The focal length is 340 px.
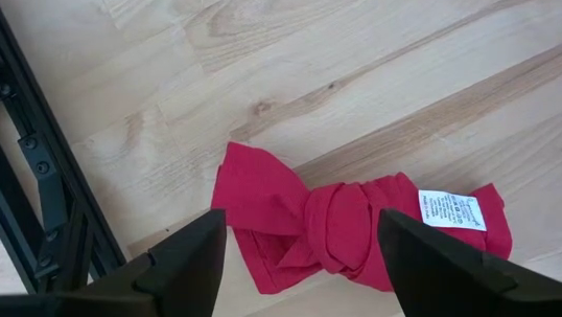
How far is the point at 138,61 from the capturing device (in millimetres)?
268

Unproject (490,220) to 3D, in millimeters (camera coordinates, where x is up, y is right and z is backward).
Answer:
(-41, 138, -223)

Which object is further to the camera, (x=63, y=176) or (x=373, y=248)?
(x=63, y=176)

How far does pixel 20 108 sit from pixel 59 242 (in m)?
0.111

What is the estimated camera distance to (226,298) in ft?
0.908

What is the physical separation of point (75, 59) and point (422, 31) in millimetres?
272

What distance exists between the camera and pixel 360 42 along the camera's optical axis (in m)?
0.258

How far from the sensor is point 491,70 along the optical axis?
0.255 m

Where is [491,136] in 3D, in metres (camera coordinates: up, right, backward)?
(0.017, 0.159, -0.258)

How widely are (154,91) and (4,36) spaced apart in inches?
4.32

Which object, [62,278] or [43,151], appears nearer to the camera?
[62,278]

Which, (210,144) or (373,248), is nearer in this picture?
(373,248)

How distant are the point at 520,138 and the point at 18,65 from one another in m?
0.382

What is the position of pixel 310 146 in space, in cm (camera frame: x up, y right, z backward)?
(0.9, 2.3, -26.5)

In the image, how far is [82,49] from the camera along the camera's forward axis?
10.60 inches

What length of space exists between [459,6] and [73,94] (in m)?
0.307

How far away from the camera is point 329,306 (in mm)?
273

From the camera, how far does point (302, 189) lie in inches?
9.19

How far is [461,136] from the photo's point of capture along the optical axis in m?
0.259

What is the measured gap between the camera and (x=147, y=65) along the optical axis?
26.7 cm

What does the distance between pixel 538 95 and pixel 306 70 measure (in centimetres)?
17.4
